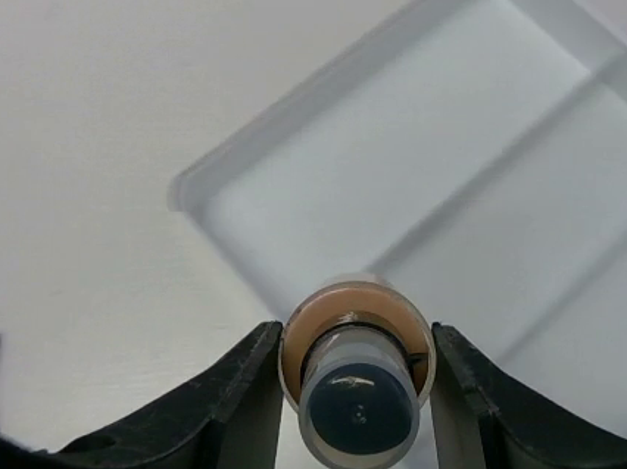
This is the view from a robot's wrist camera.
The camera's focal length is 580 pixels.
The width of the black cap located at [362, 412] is 1.7 cm.
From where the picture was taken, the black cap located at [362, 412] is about 10.1 cm away.
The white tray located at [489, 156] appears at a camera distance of 36.2 cm.
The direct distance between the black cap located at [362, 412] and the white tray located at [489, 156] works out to 28.7 cm.
